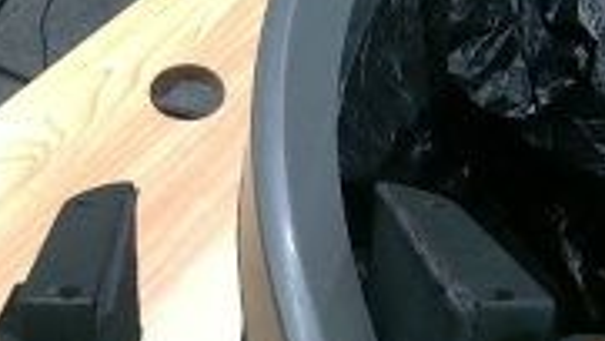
Can you tell me which is farther away, the spot at pixel (235, 125) or the spot at pixel (509, 105)?
A) the spot at pixel (235, 125) B) the spot at pixel (509, 105)
-> A)
Can you tell me which is farther away, the spot at pixel (31, 28) or the spot at pixel (479, 152)?
A) the spot at pixel (31, 28) B) the spot at pixel (479, 152)
-> A)
Can you tell me which is farther away, the spot at pixel (586, 58) or the spot at pixel (108, 148)?
A) the spot at pixel (108, 148) B) the spot at pixel (586, 58)
-> A)
91 centimetres — is the spot at pixel (125, 21) closer than that to the camera?
A) No B) Yes
-> B)
Could you tell me how far apart the spot at pixel (108, 148) and the spot at pixel (235, 125) really are?
A) 11.6 centimetres B) 8.1 centimetres C) 23.6 centimetres D) 16.5 centimetres
-> B)
